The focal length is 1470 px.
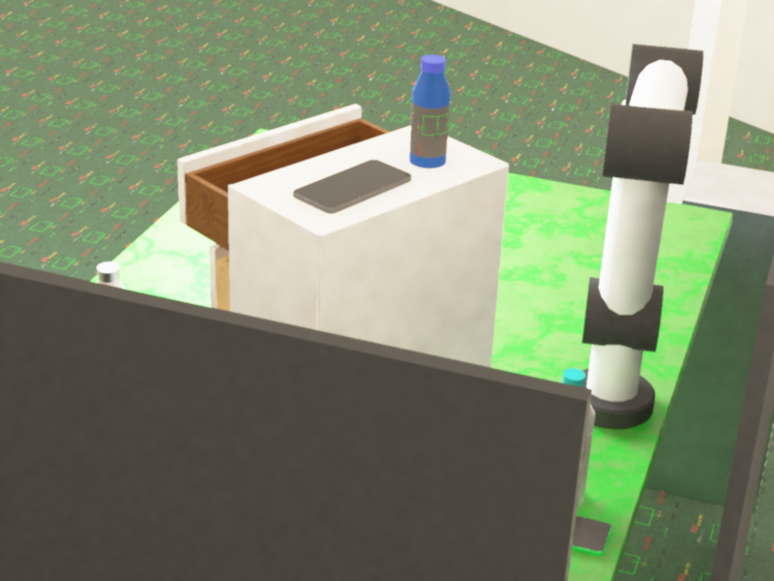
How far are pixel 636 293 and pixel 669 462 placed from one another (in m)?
1.33

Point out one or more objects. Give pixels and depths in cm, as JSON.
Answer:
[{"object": "phone", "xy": [351, 186], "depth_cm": 179.6}]

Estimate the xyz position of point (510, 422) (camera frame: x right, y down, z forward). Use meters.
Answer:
(0.109, 0.116, 1.301)

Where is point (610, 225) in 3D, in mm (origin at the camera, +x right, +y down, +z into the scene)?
(320, -93, 2107)

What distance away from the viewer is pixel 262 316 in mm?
1835

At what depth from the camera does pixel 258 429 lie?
1400 millimetres

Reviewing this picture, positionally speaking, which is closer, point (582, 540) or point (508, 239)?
point (582, 540)

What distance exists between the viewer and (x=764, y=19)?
5257 millimetres

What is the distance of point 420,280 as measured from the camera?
6.082 ft

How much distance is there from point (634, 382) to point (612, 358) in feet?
0.20

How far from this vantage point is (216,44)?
5.96 metres

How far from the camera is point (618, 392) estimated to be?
7.408ft

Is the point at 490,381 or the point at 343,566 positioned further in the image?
the point at 343,566

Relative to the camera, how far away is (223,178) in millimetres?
1923

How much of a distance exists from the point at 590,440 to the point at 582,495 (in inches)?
3.68

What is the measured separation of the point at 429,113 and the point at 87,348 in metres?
0.60

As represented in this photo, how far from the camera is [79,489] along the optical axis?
59.71 inches

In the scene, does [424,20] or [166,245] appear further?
[424,20]
